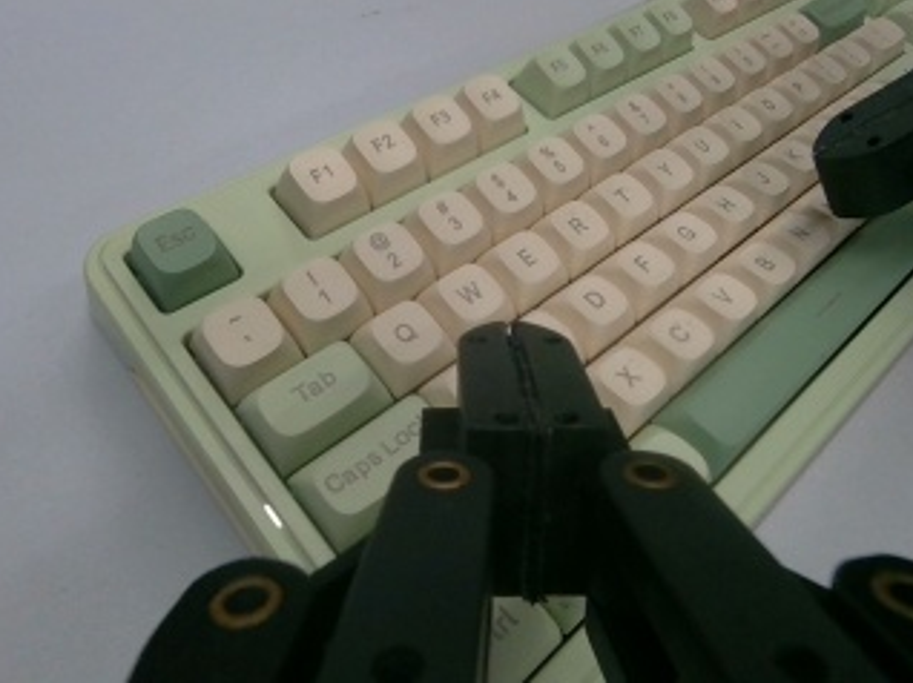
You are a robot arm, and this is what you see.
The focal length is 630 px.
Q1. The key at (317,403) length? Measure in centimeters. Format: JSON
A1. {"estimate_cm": 2.6}

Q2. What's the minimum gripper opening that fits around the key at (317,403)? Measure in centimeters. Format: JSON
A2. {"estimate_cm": 1.8}

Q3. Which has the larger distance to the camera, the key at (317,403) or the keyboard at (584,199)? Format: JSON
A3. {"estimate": "keyboard"}

